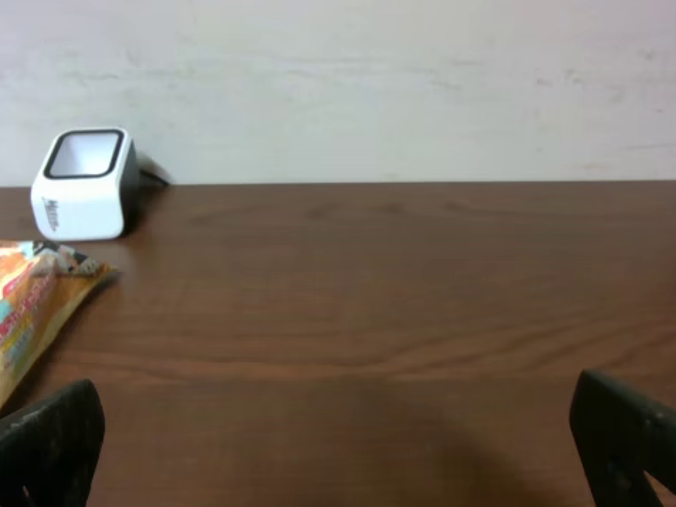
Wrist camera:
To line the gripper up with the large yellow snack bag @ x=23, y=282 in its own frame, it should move 0.221 m to the left and 0.084 m down.
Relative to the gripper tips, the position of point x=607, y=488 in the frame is lower.
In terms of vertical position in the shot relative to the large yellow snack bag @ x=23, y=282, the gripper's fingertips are further down.
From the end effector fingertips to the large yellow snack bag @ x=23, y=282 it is 0.320 m.
